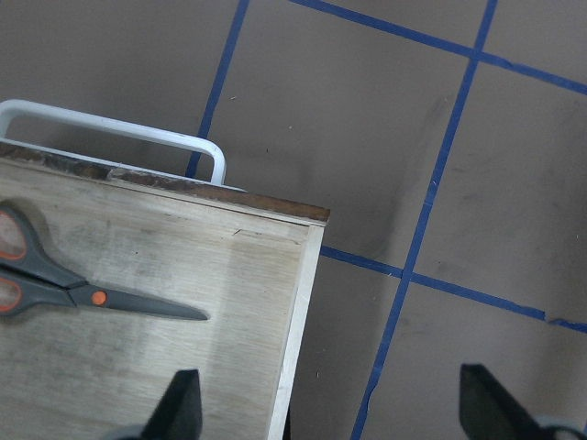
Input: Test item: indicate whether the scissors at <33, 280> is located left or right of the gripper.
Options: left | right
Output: left
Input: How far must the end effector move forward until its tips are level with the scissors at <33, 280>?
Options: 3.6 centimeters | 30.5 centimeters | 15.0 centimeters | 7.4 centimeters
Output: 15.0 centimeters
